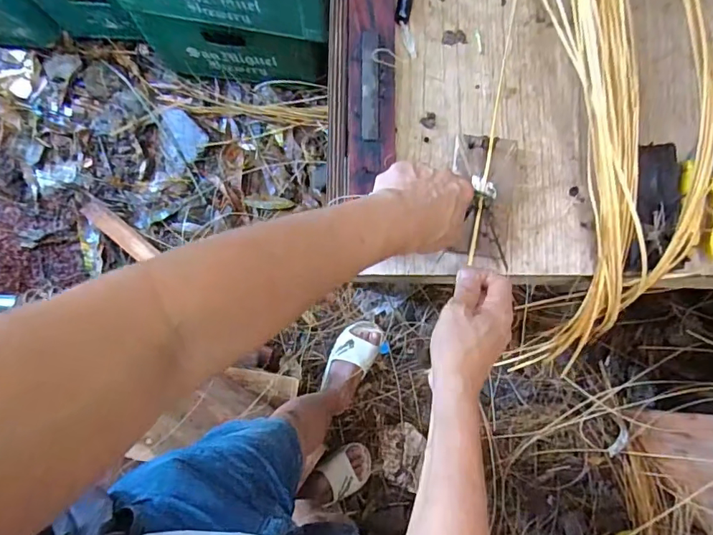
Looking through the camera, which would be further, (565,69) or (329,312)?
(329,312)

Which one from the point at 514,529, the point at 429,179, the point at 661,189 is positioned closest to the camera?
the point at 429,179

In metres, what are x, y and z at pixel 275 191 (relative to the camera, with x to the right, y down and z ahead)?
(-0.214, -0.203, 1.279)

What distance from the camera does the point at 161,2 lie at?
1.001 meters

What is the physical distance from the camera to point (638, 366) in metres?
1.176

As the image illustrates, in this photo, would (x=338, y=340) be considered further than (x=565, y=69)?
Yes

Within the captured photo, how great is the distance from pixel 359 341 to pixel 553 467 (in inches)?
22.03

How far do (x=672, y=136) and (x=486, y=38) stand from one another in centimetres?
22.3

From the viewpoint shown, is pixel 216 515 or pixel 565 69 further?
pixel 565 69

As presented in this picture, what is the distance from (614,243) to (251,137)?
1.019 meters

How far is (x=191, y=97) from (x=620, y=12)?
1105 millimetres

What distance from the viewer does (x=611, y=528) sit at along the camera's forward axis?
1.145 m

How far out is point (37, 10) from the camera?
1203mm

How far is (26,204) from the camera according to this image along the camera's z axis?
4.237ft

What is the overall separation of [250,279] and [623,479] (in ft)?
4.033

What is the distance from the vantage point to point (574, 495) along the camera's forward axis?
1161 millimetres

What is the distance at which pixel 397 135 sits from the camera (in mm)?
525

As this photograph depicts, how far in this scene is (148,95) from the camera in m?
1.307

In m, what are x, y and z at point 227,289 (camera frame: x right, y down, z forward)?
(-0.068, 0.011, 0.252)

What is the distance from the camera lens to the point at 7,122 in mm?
1317

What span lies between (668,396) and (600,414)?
0.507 feet

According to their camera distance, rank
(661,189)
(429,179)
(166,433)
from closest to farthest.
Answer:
(429,179) → (661,189) → (166,433)

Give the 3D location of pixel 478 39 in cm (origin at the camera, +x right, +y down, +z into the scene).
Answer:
(13.5, -25.1, 53.2)
